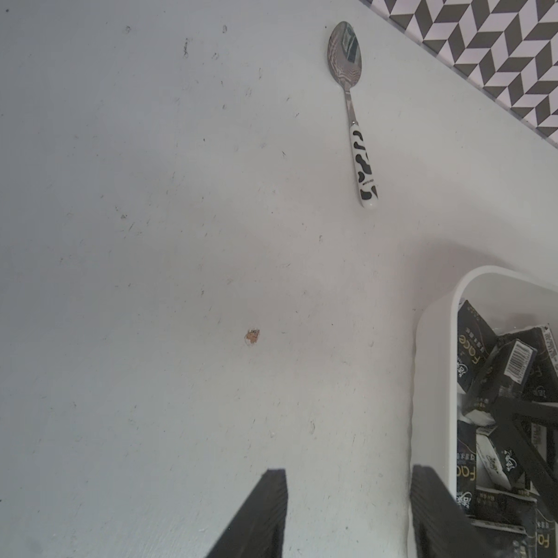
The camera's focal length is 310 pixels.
Operator: I need the black-and-white handle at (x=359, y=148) at the white storage box at (x=514, y=301). Do I move it left or right in the picture? Format: JSON
Robot: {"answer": "right"}
Operator: For moving the white storage box at (x=514, y=301) to the black-and-white handle, state the direction in the image: up or down. Format: JSON
Robot: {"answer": "up"}
